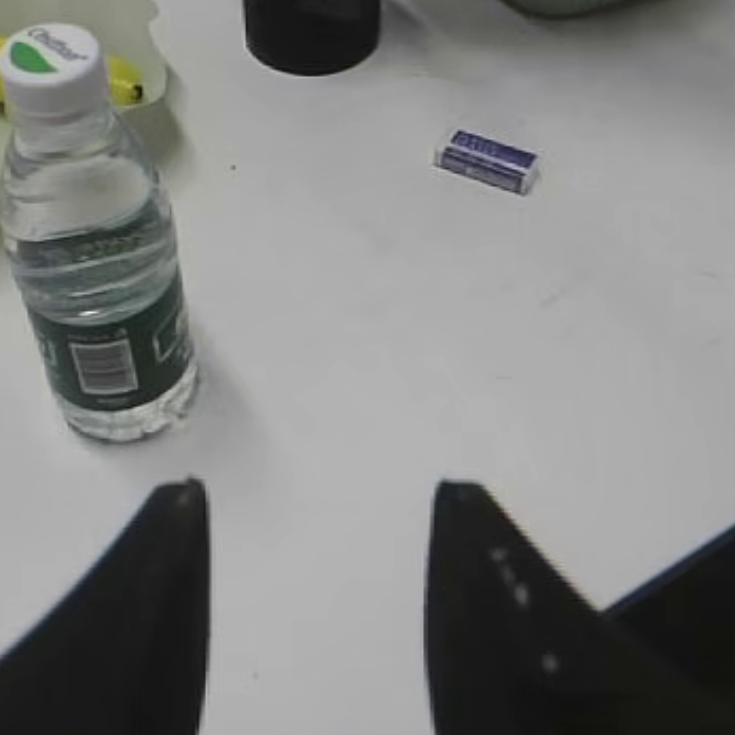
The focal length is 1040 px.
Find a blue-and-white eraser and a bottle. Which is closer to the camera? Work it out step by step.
Blue-and-white eraser: pixel (469, 155), depth ≈ 51.2 cm
Bottle: pixel (87, 225), depth ≈ 32.8 cm
Comparison: 32.8 < 51.2
Answer: bottle
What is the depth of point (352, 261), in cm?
48.1
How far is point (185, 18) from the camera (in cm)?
61.7
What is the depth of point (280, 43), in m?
0.568
